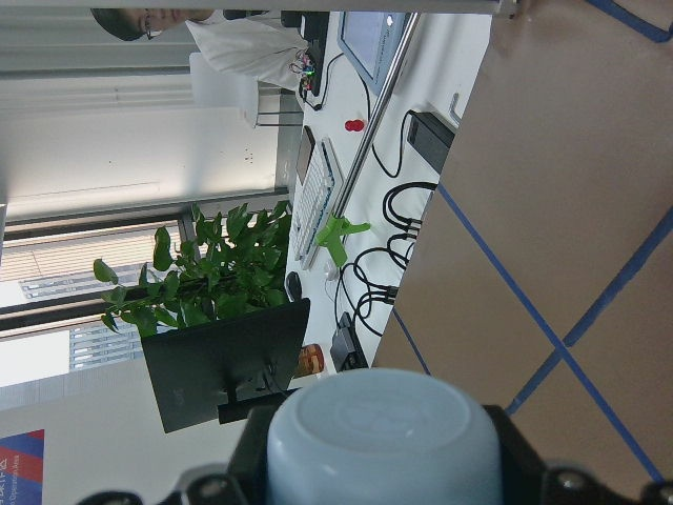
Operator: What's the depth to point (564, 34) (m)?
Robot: 0.384
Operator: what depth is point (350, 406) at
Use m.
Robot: 0.124
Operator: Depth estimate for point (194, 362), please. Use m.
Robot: 0.962
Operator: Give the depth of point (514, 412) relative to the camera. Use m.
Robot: 0.517
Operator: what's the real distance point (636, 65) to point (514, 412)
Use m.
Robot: 0.350
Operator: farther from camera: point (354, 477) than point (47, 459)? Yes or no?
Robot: no
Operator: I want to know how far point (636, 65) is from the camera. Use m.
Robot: 0.334
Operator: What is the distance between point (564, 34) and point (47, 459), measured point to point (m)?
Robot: 2.619
